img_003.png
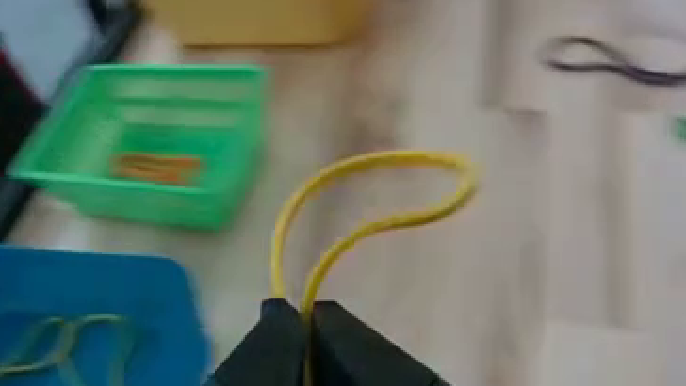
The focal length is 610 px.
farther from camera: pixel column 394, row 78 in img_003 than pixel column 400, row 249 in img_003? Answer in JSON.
{"value": true}
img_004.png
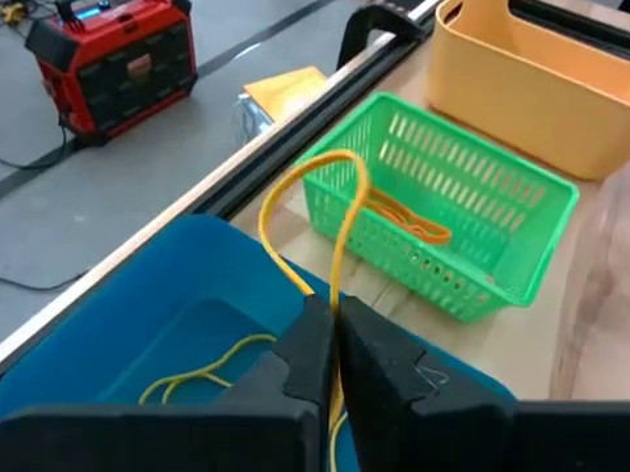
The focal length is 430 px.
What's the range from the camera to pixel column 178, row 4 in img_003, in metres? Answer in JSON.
{"value_m": 0.490}
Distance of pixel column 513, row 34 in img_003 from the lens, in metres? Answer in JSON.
{"value_m": 0.480}
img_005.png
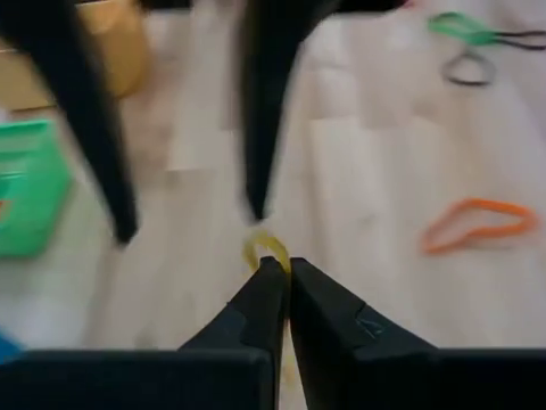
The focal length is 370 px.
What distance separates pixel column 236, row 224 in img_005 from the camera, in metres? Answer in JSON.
{"value_m": 0.287}
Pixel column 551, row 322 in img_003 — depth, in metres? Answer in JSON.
{"value_m": 0.329}
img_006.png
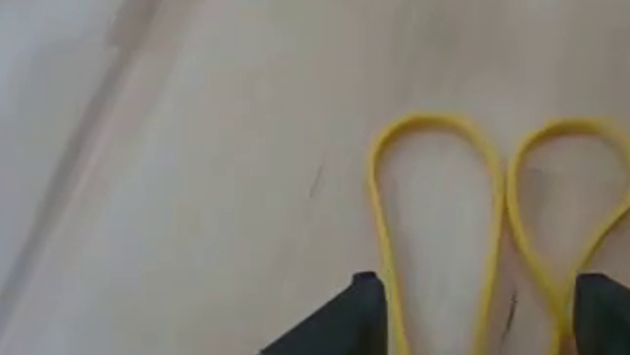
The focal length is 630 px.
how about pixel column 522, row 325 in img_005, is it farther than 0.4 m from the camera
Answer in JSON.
{"value": false}
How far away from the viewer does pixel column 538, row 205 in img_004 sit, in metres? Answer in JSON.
{"value_m": 0.292}
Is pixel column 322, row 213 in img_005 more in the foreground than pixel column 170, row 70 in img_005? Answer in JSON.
{"value": true}
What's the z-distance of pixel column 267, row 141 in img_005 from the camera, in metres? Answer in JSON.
{"value_m": 0.107}
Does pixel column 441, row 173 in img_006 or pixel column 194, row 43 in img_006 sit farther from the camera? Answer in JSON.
{"value": "pixel column 194, row 43 in img_006"}
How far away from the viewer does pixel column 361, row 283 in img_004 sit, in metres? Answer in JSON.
{"value_m": 0.281}
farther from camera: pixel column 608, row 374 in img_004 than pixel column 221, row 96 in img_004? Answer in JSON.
{"value": false}
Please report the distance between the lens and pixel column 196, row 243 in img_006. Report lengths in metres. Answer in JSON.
{"value_m": 0.142}
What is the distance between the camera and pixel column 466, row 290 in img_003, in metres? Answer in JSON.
{"value_m": 0.348}
